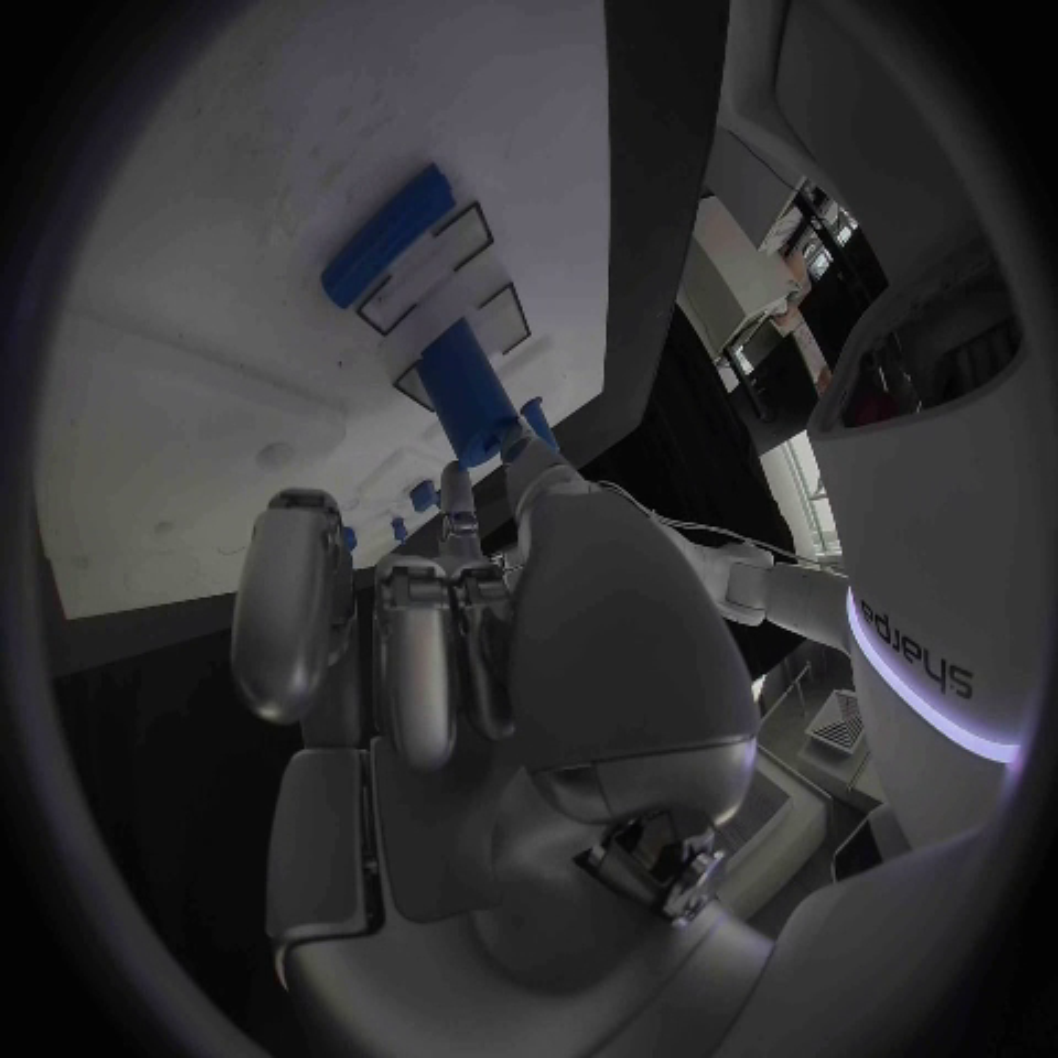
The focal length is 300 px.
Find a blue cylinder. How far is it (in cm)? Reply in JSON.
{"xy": [472, 406], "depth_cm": 11.7}
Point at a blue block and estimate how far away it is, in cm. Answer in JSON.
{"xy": [391, 241], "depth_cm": 7.4}
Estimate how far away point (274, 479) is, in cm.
12.5
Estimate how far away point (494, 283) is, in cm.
10.8
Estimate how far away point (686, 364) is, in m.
1.19
